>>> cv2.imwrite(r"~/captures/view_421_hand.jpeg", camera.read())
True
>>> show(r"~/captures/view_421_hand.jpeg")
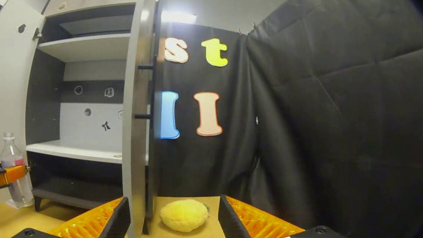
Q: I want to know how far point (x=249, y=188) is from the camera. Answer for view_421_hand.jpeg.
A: Roughly 114.2 centimeters.
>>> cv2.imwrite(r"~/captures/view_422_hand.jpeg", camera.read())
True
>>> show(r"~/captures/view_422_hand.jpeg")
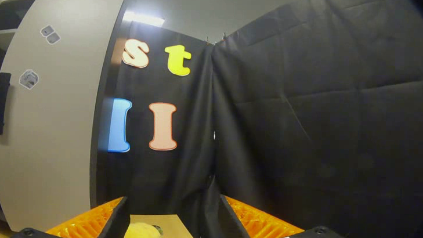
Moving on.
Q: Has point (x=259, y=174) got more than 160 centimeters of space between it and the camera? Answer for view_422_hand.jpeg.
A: no
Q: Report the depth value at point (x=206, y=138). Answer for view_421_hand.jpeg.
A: Point (x=206, y=138) sits about 114.4 centimeters away.
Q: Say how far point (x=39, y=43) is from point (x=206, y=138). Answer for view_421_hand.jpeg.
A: About 109.0 centimeters apart.
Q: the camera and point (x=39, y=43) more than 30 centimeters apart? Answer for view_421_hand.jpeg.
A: yes
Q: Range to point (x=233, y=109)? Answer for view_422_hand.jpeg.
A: Estimated at 105.4 centimeters.
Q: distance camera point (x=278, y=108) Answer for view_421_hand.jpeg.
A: The depth is 102.3 centimeters.
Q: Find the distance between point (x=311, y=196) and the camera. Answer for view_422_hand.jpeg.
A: About 58.4 centimeters.
